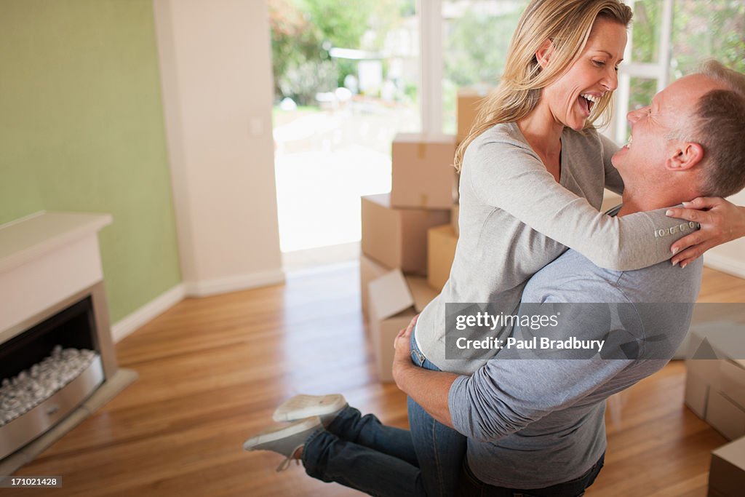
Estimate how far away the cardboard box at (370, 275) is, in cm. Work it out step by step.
Edges: (385, 266), (363, 317)
True span ~ 30.4 cm
Span in pixels = sqrt((385 - 363)**2 + (317 - 266)**2) = 56 px
Focal length ~ 630 px
Depth = focal length * true span / span in pixels = 630 * 30.4 / 56 = 342.0 cm
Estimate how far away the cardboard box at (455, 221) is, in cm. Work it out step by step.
Edges: (455, 203), (455, 235)
True span ~ 14.5 cm
Span in pixels = 235 - 203 = 32 px
Depth = focal length * true span / span in pixels = 630 * 14.5 / 32 = 285.5 cm
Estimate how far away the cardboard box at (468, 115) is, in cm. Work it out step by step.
Edges: (484, 90), (458, 145)
True span ~ 29.7 cm
Span in pixels = sqrt((484 - 458)**2 + (145 - 90)**2) = 61 px
Depth = focal length * true span / span in pixels = 630 * 29.7 / 61 = 306.7 cm
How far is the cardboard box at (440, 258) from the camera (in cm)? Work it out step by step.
Edges: (442, 226), (440, 290)
True span ~ 29.5 cm
Span in pixels = sqrt((442 - 440)**2 + (290 - 226)**2) = 64 px
Depth = focal length * true span / span in pixels = 630 * 29.5 / 64 = 290.4 cm
